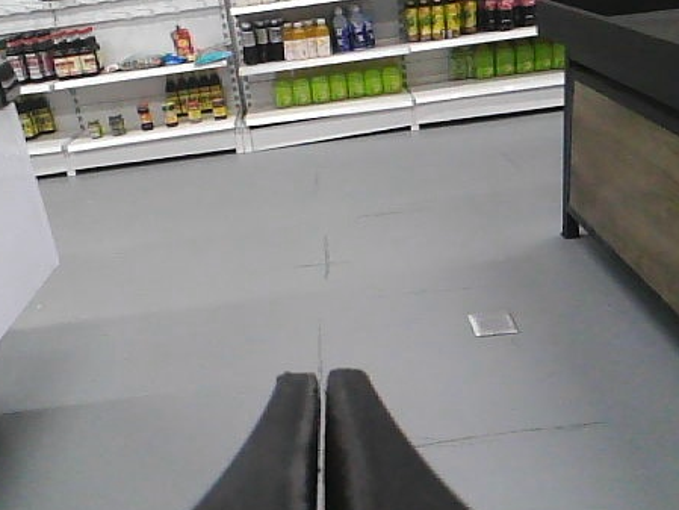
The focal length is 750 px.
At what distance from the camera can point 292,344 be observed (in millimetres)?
2071

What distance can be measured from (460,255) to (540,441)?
97.5 cm

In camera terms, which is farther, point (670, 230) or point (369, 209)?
point (369, 209)

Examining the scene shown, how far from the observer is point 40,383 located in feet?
6.656

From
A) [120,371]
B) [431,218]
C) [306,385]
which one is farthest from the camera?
[431,218]

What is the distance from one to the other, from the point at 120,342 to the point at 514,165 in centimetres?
186.8

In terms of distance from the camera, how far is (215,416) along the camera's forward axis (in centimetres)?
179.2

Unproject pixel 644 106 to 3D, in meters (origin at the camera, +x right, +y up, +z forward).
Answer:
(0.697, 0.340, 1.737)

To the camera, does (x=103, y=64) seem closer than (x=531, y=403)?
No

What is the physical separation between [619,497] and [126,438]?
107.1cm

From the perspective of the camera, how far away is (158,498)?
1555 mm

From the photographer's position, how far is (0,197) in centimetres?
163.1

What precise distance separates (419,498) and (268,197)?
320.4 centimetres

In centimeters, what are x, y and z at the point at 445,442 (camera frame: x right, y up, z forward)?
(22.5, -40.2, 161.9)

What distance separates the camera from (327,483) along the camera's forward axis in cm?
10.7

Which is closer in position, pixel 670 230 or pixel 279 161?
pixel 670 230

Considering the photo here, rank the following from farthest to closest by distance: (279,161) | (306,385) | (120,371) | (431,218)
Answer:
(279,161)
(431,218)
(120,371)
(306,385)

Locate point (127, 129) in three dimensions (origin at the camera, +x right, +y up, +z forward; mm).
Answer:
(-1169, 692, 4077)

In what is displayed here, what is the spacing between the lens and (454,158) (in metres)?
3.454

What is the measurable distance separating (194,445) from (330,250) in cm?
108.4

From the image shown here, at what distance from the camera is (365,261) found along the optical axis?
2.517 m

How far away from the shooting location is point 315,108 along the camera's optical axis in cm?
402.0

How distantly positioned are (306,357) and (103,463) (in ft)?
1.887
